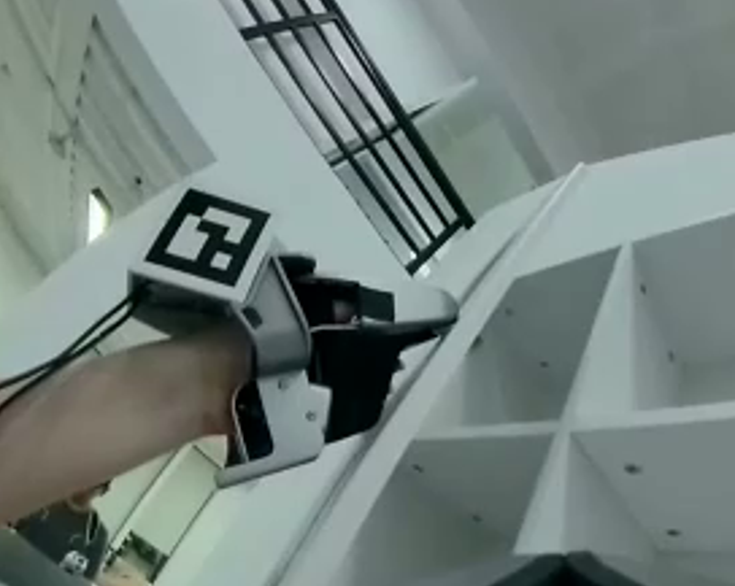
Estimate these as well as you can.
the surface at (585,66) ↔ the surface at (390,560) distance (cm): 457.4
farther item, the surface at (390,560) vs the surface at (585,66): surface at (585,66)
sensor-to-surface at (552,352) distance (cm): 65.7
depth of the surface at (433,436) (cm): 41.9
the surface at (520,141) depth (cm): 360.8
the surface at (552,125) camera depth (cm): 378.8
